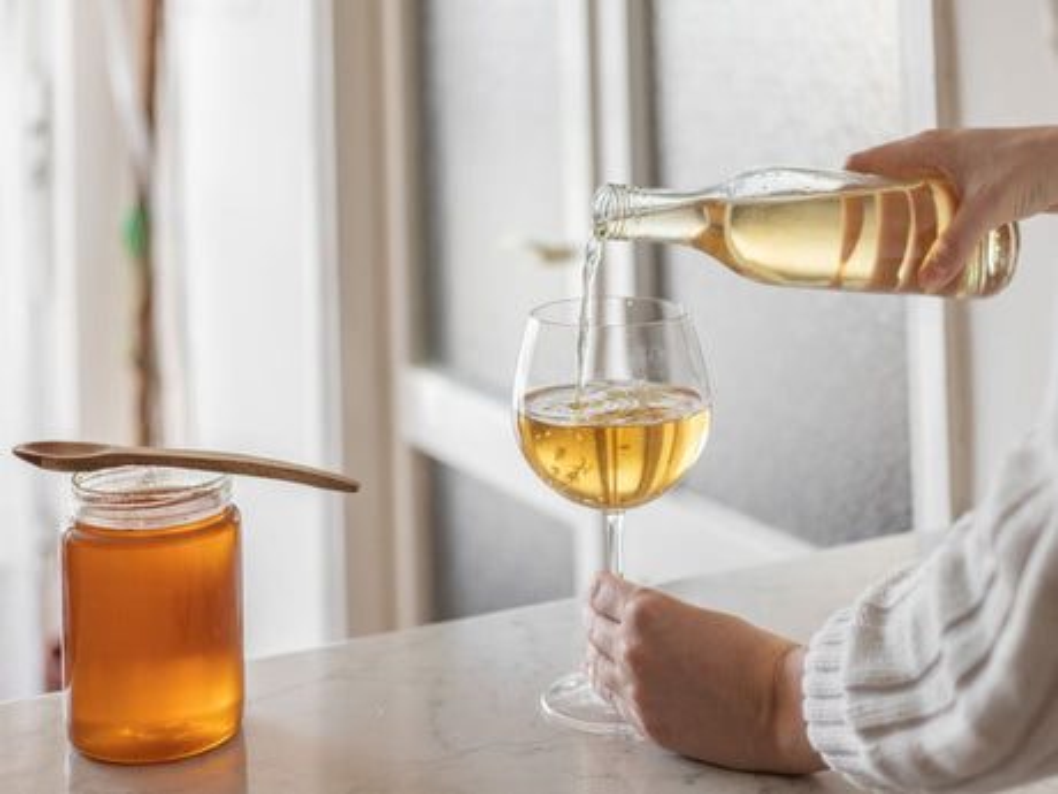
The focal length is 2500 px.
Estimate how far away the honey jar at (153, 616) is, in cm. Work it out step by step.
Opposite edges: (149, 466), (155, 763)
True size across the view: about 13.7 cm
Apparent size = sqrt((155 - 149)^2 + (763 - 466)^2) = 297 px
Distance from the camera = focal length * true size / apparent size = 2500 * 13.7 / 297 = 115.3 cm
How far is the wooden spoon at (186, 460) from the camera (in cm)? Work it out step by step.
Opposite edges: (13, 453), (349, 477)
True size across the view: about 15.9 cm
Apparent size = sqrt((349 - 13)^2 + (477 - 453)^2) = 337 px
Distance from the camera = focal length * true size / apparent size = 2500 * 15.9 / 337 = 118.0 cm
